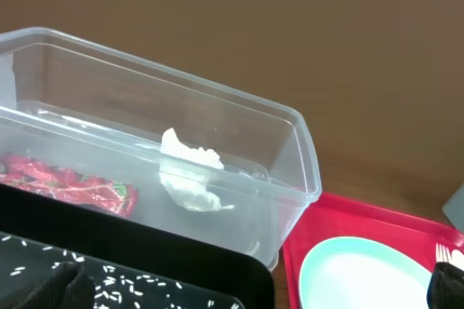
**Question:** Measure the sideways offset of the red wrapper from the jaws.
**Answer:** For the fingers to line up with the red wrapper, the hand should shift 6 inches to the left.

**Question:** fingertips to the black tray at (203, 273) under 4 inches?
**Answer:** No

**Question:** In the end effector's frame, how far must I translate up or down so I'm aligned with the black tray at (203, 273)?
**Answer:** The gripper's vertical error to the black tray at (203, 273), expressed in its own frame, is 6 inches down.

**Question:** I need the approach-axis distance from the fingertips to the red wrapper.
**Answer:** Looking down the gripper's axis, the fingertips are behind the red wrapper by 8 inches.

